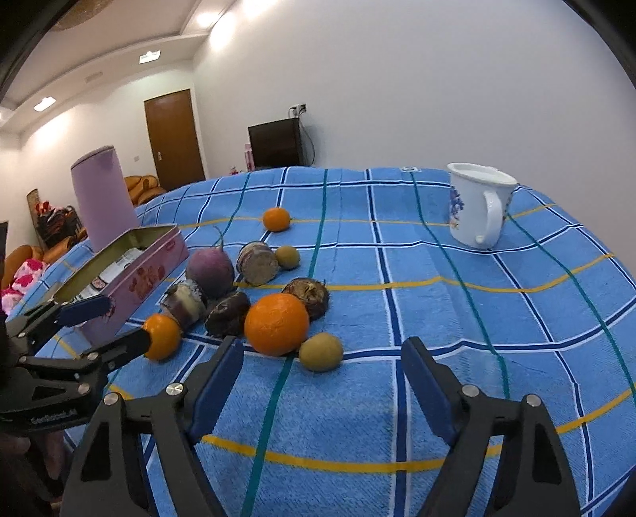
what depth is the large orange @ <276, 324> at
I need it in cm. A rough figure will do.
16 cm.

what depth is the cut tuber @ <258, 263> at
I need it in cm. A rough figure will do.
24 cm.

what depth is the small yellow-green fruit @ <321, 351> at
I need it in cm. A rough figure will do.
15 cm.

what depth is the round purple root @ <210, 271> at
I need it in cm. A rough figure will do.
21 cm.

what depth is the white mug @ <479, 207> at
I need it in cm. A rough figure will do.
24 cm.

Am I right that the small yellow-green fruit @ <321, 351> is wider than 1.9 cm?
Yes.

